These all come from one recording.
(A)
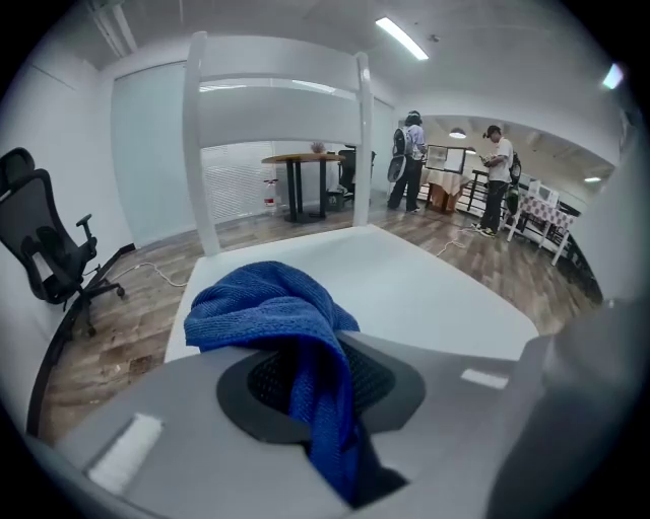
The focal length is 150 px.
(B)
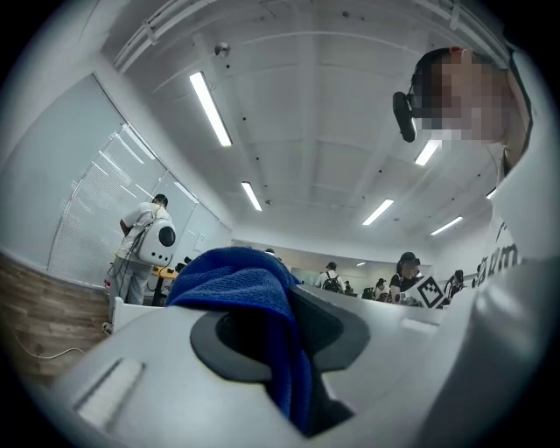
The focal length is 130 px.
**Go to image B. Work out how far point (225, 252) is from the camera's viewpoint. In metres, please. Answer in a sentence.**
The z-distance from the camera to point (225, 252) is 0.111 metres.

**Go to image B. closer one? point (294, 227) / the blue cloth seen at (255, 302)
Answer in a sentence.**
Of point (294, 227) and the blue cloth seen at (255, 302), the shallower in depth is the blue cloth seen at (255, 302).

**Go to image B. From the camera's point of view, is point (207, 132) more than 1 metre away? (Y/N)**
Y

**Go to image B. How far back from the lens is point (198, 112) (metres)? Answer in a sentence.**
Point (198, 112) lies at roughly 1.904 metres from the camera.

